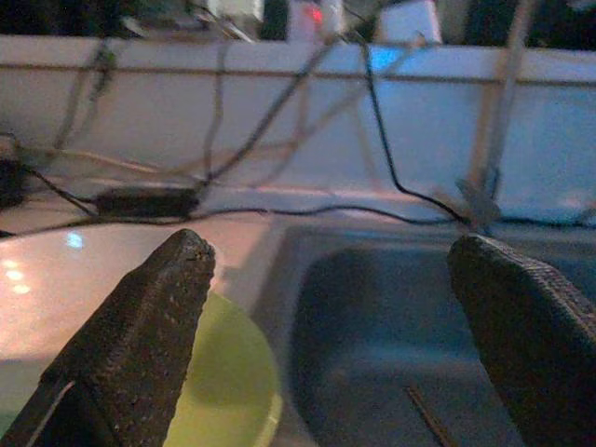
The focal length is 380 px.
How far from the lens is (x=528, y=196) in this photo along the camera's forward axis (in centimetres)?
54.2

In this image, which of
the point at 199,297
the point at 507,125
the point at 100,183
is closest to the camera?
the point at 199,297

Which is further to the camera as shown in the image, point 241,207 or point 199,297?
point 241,207

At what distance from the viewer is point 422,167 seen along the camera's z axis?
1.724 feet

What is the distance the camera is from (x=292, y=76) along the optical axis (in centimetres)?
49.7

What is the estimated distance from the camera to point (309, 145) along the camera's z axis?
53.1cm

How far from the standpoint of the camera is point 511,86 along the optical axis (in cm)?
44.8

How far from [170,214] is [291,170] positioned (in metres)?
0.181

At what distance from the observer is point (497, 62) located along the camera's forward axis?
1.515ft

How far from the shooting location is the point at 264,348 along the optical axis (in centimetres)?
24.1

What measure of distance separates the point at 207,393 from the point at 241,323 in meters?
0.067

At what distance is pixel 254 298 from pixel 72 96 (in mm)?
430

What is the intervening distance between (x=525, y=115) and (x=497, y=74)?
7.3 centimetres

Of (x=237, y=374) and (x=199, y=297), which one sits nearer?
(x=199, y=297)

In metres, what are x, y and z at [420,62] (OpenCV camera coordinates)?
(0.149, -0.205, 0.475)

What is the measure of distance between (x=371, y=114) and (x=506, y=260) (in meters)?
0.457

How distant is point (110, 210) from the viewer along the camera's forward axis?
1.705 ft

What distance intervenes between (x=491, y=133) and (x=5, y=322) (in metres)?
0.525

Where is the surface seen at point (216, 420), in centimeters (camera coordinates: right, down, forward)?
(-4.4, 9.9, 19.1)

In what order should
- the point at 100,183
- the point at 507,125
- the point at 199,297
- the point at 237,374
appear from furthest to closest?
1. the point at 100,183
2. the point at 507,125
3. the point at 237,374
4. the point at 199,297

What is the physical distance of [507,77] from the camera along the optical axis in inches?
17.60

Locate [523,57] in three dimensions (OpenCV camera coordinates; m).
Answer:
(0.269, -0.204, 0.456)
